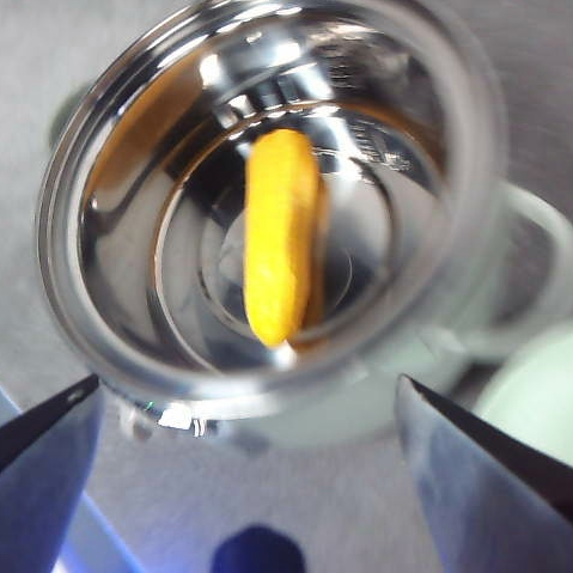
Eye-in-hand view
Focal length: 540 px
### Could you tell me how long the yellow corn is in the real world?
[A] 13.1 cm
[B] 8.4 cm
A

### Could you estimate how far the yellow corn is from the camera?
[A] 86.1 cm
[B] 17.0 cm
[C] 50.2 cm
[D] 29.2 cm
D

